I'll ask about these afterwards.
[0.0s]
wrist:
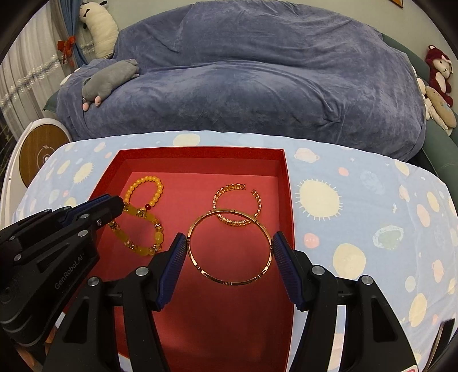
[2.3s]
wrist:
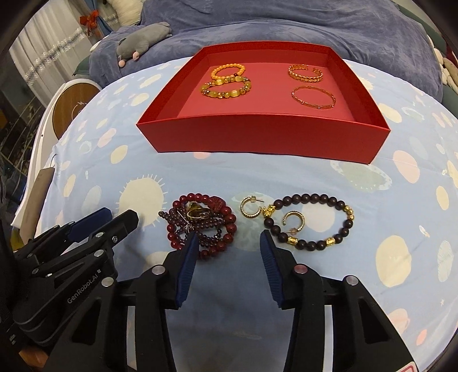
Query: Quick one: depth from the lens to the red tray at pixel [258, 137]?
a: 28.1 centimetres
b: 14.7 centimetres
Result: b
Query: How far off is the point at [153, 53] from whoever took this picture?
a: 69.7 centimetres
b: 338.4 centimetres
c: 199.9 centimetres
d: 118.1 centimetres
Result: a
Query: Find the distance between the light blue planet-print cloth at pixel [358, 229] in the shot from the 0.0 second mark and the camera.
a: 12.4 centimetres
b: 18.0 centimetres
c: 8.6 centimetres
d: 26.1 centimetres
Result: b
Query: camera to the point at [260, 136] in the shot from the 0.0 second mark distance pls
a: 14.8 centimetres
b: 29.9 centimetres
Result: b
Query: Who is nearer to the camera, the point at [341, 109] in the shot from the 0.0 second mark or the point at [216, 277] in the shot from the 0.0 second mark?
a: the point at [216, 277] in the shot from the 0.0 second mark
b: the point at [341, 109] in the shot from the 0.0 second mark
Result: a
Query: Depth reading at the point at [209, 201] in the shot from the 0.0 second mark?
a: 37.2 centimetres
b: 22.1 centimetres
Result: b
